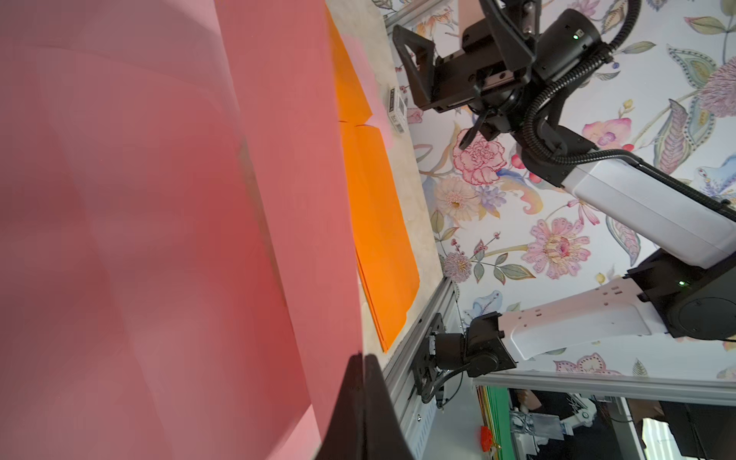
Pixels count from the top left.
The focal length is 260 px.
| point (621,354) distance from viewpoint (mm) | 638 |
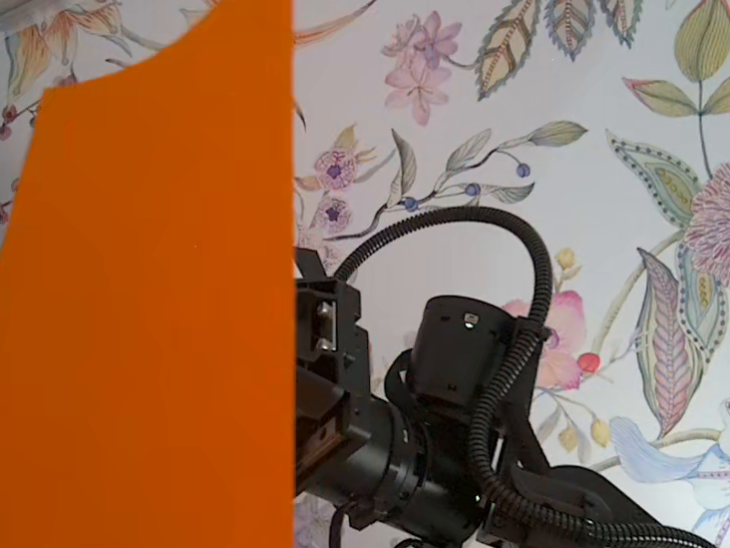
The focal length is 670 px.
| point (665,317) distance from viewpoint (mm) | 640 |
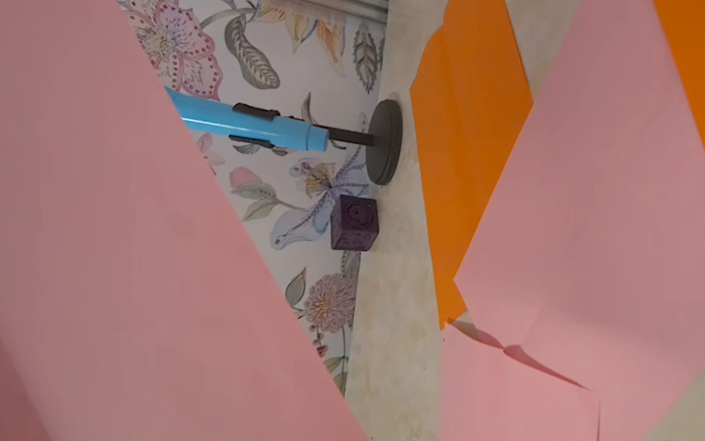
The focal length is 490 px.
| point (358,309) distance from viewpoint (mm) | 765 |
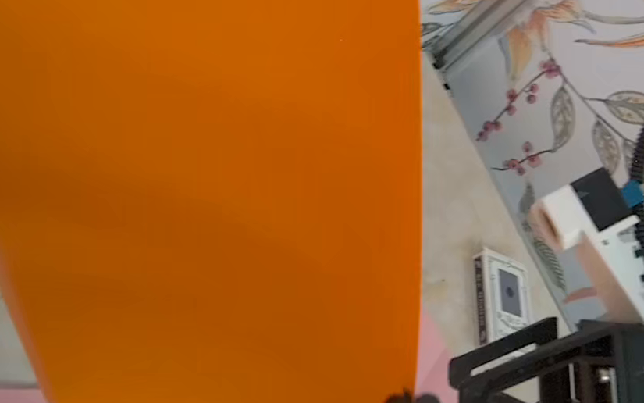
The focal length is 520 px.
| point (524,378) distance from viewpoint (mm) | 256 |
